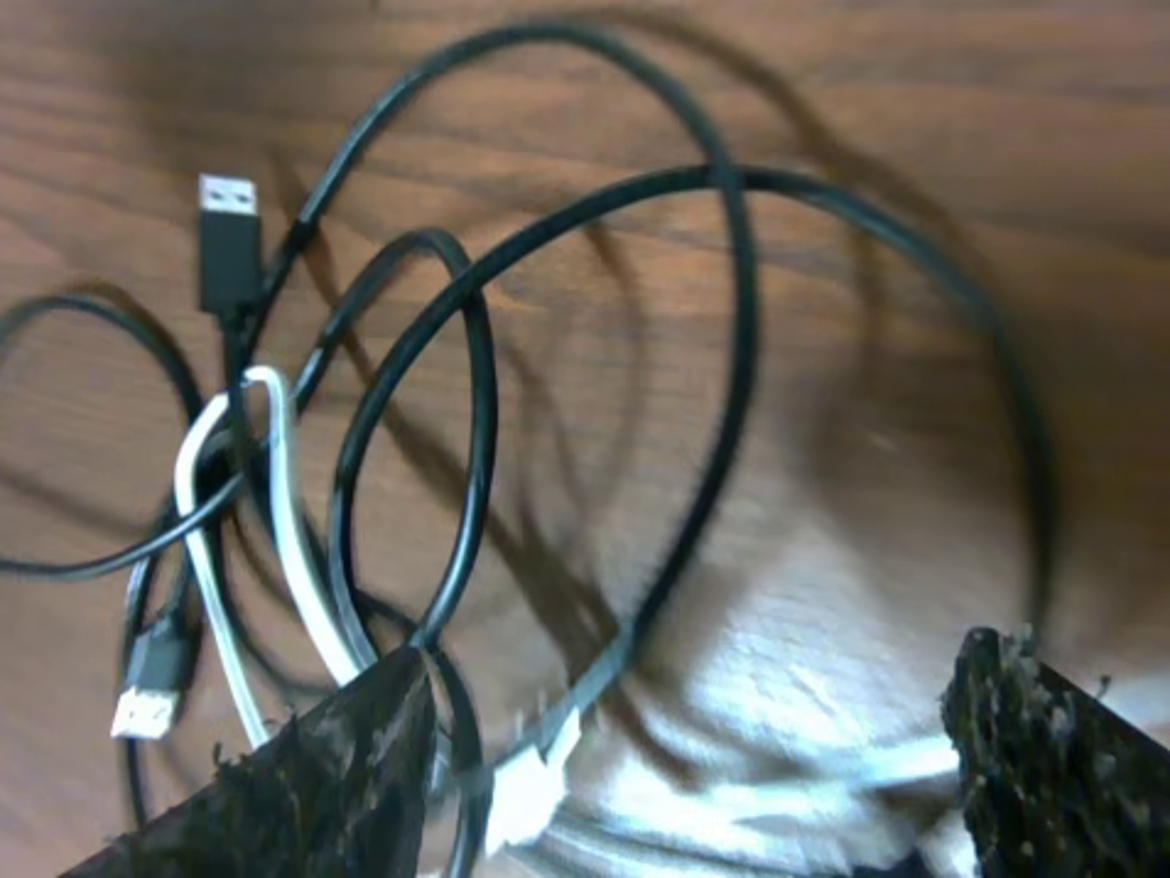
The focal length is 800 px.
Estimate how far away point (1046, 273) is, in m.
0.143
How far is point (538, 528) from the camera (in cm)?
18.1
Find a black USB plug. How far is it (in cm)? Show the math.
Location: (165, 656)
Endpoints: (143, 737), (176, 611)
Size in the image = sqrt((176 - 143)^2 + (737 - 611)^2) = 130 px
True size: about 3.7 cm
Distance from the camera = focal length * true size / size in the image = 800 * 3.7 / 130 = 22.8 cm
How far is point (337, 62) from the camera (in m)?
0.215
